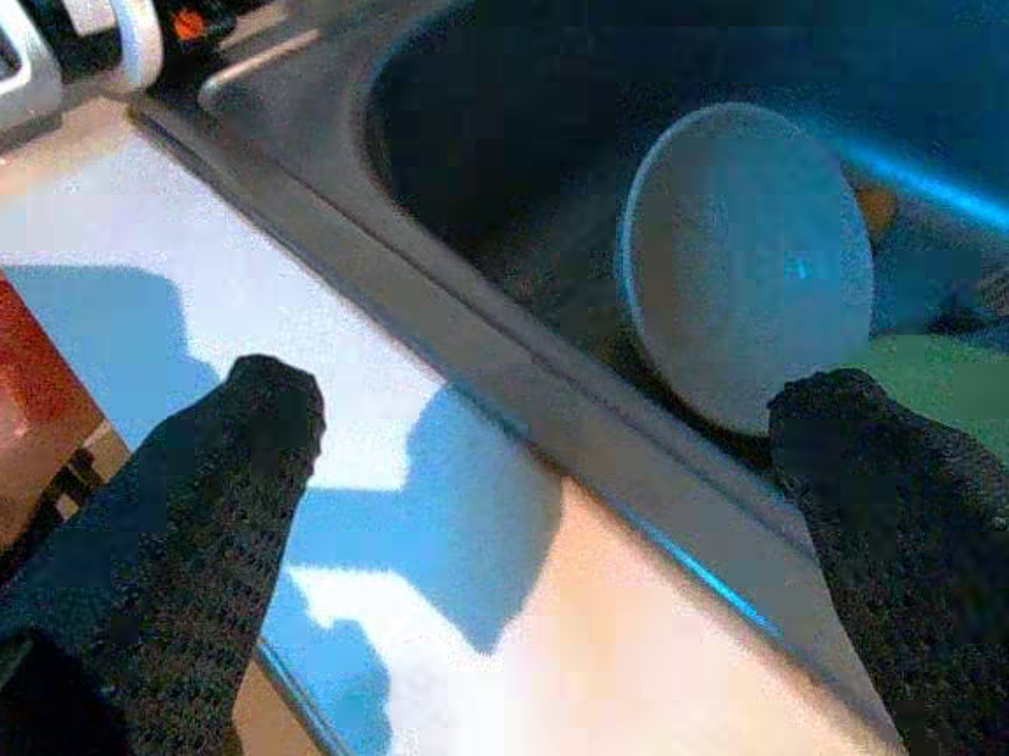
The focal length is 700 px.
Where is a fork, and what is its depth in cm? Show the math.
Pixel: (1008, 290)
Opposite edges: (982, 279), (1004, 319)
Span in the image = √((1004 - 982)² + (319 - 279)²) = 46 px
True span ≈ 2.5 cm
Distance = focal length · true span / span in the image = 700 · 2.5 / 46 = 38.0 cm
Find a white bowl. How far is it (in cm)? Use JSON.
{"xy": [743, 248], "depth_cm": 34.9}
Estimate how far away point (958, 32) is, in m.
0.381
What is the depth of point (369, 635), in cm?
13.2
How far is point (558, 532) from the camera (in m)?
0.140
